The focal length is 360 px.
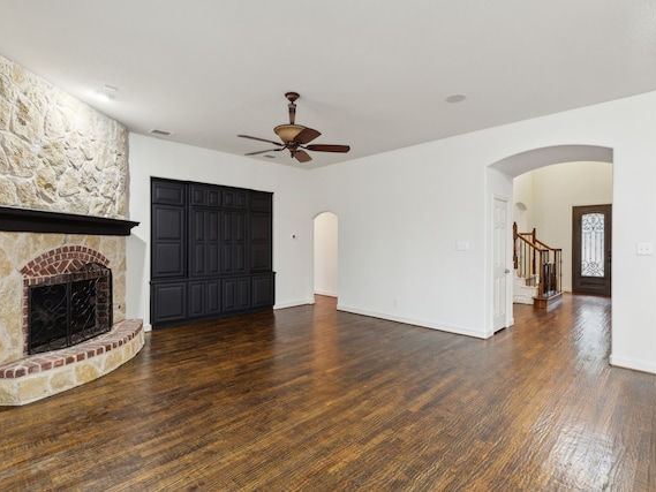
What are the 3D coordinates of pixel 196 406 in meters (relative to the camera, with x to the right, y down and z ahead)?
(-1.07, 1.31, 2.97)

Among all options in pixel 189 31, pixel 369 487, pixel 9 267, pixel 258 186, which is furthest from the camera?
pixel 258 186

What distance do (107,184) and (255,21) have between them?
10.6 feet

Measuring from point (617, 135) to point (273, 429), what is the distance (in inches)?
178

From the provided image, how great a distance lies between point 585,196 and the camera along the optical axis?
9226 mm

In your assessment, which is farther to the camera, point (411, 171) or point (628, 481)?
point (411, 171)

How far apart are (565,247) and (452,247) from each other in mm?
6034

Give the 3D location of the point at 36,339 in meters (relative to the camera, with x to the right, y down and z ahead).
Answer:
(-2.79, 0.89, 3.47)

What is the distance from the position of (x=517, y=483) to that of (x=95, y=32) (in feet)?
13.6

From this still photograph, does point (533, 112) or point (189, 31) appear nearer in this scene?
point (189, 31)

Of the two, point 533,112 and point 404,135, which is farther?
point 404,135

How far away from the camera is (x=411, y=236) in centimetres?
588

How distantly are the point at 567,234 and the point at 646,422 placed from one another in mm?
8040

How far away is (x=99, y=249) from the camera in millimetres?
4419

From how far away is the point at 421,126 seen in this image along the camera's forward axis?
191 inches

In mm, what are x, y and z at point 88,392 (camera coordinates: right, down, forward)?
(-2127, 1299, 3219)

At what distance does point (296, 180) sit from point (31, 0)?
5.32m

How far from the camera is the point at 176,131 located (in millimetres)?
5204

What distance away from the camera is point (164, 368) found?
3828mm

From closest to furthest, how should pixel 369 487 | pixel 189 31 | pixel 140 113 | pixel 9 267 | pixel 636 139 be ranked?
pixel 369 487
pixel 189 31
pixel 9 267
pixel 636 139
pixel 140 113

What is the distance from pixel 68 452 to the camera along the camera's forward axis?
2323mm

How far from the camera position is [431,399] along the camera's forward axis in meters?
3.10

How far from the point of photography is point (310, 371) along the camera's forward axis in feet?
12.3
